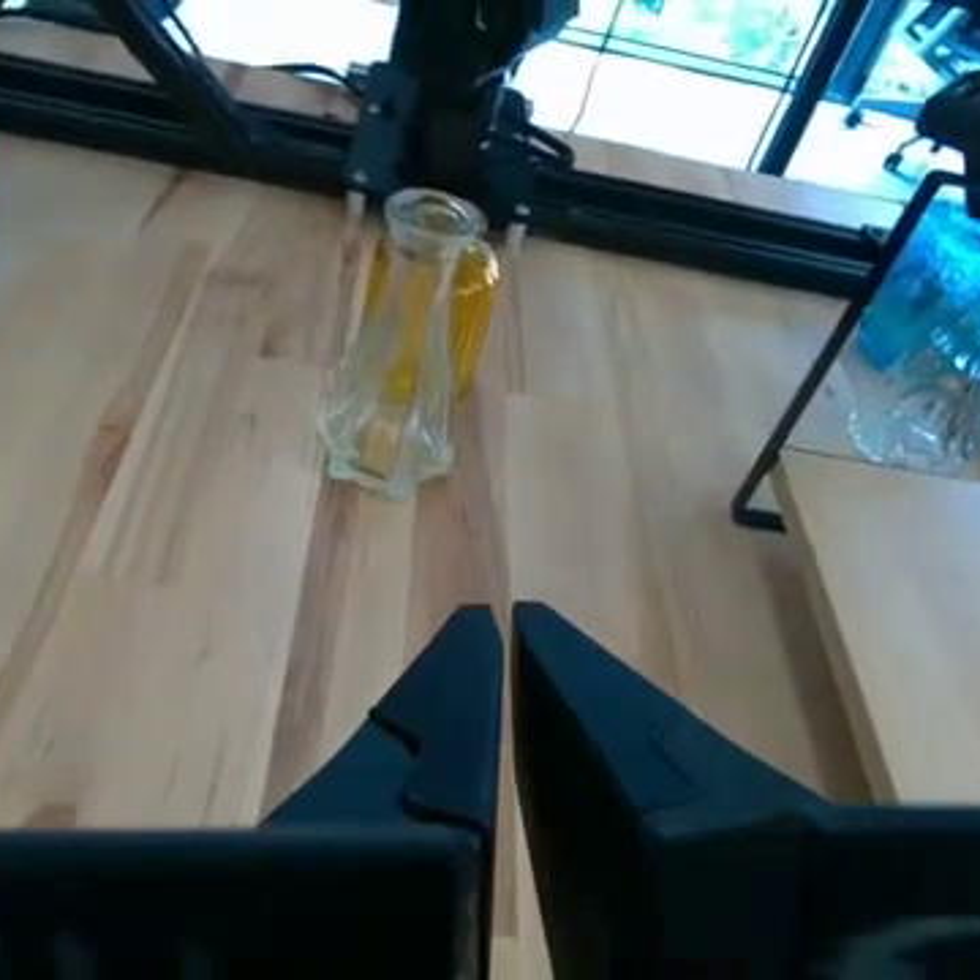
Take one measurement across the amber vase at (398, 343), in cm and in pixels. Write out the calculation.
Physical size ~ 13.4 cm
Endpoints: (379, 490), (419, 187)
Size in pixels = sqrt((419 - 379)**2 + (490 - 187)**2) = 306 px
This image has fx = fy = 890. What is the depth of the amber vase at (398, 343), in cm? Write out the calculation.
Distance = focal length * physical size / size in pixels = 890 * 13.4 / 306 = 39.0 cm
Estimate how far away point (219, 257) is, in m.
0.518
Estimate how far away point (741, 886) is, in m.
0.044
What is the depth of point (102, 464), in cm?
38.9
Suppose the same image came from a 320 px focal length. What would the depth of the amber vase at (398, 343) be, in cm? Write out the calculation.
Distance = focal length * physical size / size in pixels = 320 * 13.4 / 306 = 14.0 cm
